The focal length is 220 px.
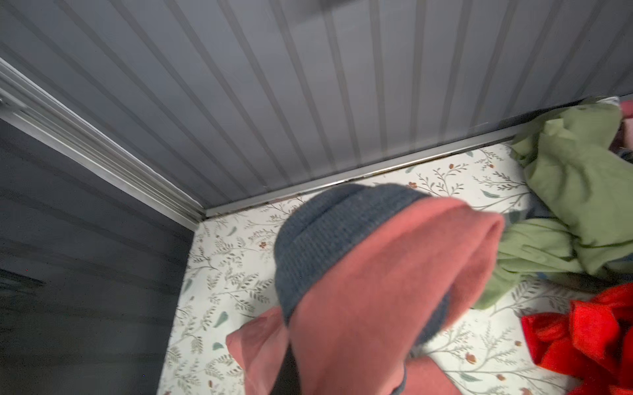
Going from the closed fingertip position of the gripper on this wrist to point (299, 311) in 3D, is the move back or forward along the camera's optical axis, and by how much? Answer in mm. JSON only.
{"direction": "back", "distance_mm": 19}

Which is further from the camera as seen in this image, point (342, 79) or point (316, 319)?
point (342, 79)

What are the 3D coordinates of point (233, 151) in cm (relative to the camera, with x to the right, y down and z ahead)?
(-16.5, -8.6, 44.2)

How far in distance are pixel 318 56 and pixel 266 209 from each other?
0.304 meters

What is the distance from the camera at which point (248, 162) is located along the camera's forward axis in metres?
0.470

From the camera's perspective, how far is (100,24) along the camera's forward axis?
267 millimetres

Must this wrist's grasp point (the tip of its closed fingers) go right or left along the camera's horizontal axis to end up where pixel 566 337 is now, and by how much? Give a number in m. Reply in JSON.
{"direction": "right", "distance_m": 0.270}

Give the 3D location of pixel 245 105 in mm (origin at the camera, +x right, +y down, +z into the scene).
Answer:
(-118, -141, 366)

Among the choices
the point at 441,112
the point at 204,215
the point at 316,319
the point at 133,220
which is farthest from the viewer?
the point at 204,215

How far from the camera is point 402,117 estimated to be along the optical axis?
0.407m

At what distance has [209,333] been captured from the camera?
0.400m

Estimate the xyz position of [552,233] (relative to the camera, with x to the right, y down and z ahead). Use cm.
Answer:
(30.7, 4.4, 28.9)

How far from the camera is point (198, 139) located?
412 millimetres

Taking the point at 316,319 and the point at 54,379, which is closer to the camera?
the point at 316,319

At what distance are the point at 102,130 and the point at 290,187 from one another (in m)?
0.356

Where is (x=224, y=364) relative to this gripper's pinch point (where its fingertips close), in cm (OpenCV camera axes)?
(-15.1, 20.6, 27.2)

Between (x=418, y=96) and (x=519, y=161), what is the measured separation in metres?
0.196

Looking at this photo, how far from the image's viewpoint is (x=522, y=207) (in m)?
0.343

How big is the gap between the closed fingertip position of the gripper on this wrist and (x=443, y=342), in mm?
293

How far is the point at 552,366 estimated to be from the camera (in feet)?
0.821

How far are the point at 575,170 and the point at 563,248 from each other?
92 mm

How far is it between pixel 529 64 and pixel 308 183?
1.389ft

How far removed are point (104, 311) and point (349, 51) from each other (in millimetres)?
542

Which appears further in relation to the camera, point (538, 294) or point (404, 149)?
point (404, 149)

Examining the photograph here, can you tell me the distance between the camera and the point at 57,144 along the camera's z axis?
34.8cm

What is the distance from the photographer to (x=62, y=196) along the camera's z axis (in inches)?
13.67

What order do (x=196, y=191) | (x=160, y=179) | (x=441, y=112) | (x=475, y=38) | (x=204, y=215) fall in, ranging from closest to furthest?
(x=475, y=38) < (x=441, y=112) < (x=160, y=179) < (x=196, y=191) < (x=204, y=215)
